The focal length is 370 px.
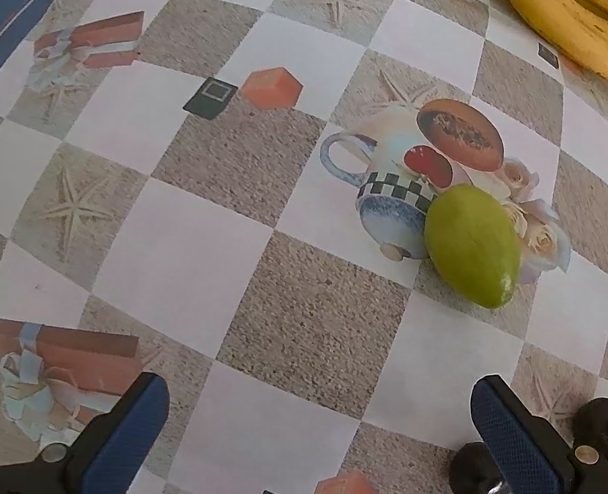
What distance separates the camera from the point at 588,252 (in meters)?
0.166

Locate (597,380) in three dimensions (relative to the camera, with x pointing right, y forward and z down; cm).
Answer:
(16.8, 14.8, 7.4)

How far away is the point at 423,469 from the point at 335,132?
0.164 meters

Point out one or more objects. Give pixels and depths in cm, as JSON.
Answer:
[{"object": "green mango", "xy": [474, 253], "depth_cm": 12.9}]

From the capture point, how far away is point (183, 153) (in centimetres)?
16.5

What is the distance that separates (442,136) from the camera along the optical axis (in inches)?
6.95

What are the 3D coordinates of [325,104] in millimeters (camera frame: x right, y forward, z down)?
(10, 176, -73)

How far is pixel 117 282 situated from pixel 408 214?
0.136 m

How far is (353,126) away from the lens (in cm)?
17.4

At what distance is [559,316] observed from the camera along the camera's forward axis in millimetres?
156

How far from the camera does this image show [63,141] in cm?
16.4

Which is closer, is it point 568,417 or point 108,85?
point 568,417

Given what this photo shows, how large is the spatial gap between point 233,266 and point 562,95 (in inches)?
9.55

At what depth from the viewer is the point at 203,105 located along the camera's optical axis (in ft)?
0.565

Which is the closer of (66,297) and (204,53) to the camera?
(66,297)

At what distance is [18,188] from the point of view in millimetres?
156

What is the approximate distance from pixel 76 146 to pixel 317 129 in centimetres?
12.9
